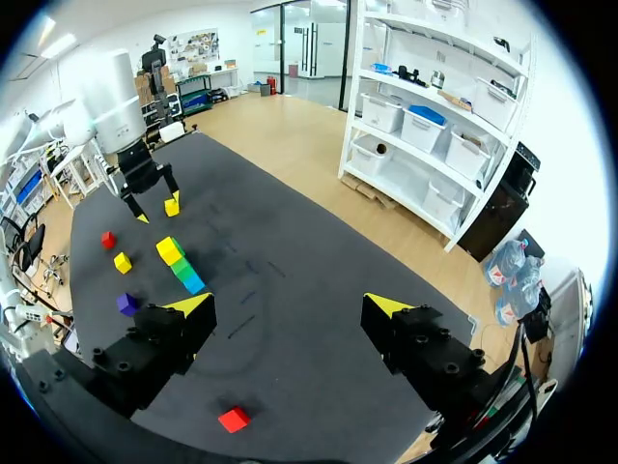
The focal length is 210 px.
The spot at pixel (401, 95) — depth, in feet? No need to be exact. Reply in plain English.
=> It's 4 ft away.
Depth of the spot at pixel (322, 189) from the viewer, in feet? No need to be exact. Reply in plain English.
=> About 5 ft.
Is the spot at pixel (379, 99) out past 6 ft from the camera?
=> no
